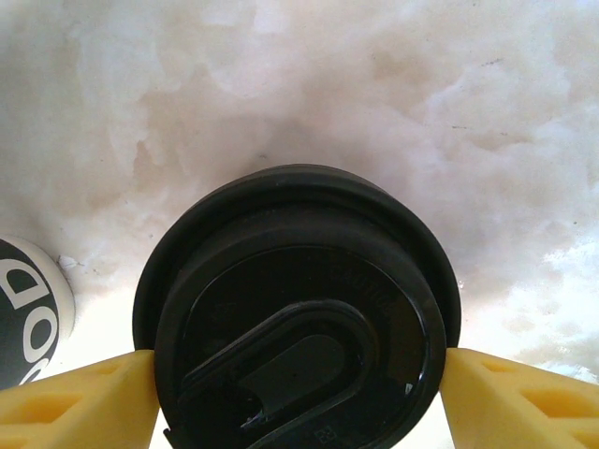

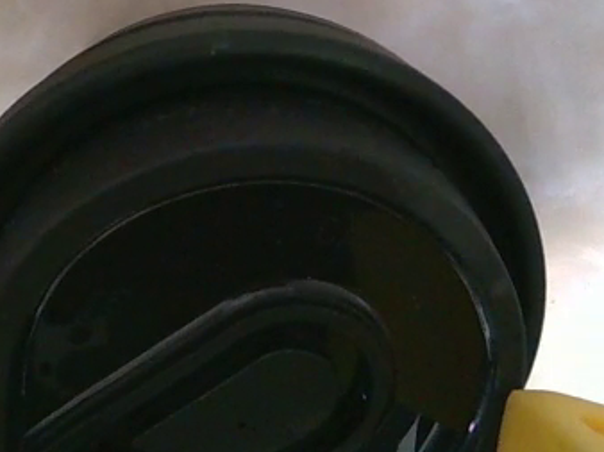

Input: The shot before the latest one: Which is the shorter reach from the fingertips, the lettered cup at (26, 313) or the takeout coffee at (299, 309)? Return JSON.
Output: {"answer": "takeout coffee"}
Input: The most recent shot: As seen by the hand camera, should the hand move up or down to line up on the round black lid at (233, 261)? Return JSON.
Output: {"answer": "up"}
